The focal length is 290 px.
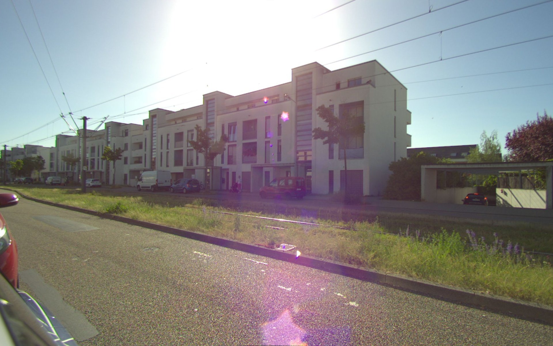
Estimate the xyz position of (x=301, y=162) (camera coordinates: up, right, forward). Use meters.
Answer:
(0.97, 3.10, 30.42)

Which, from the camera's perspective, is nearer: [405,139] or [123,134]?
[405,139]

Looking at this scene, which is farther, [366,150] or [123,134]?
[123,134]

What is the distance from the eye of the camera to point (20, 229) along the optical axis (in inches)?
326

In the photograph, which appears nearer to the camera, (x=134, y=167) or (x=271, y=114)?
(x=271, y=114)

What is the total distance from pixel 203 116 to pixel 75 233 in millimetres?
34717

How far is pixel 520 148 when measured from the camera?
2730 cm

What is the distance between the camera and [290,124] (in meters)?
31.1

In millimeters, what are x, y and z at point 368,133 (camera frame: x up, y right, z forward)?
(3374, 8537, 25559)

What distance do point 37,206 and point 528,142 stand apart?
3446 centimetres

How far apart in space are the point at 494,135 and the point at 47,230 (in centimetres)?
6170

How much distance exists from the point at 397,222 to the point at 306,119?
23923 mm

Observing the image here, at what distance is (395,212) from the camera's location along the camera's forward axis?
1369 cm

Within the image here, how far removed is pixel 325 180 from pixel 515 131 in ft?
59.6

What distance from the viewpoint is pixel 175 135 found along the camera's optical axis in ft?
151

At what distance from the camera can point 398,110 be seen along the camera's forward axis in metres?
32.4

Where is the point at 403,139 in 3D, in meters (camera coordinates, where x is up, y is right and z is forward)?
(3.75, 15.34, 33.65)

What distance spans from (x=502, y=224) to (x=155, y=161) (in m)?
48.0

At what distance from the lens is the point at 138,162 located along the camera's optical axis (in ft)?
196

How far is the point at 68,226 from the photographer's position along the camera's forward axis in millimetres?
8663

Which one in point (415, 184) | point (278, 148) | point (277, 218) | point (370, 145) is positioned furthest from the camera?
point (278, 148)

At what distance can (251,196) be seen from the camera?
26.8 m

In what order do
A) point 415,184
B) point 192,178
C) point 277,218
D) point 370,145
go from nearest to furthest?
point 277,218
point 415,184
point 370,145
point 192,178
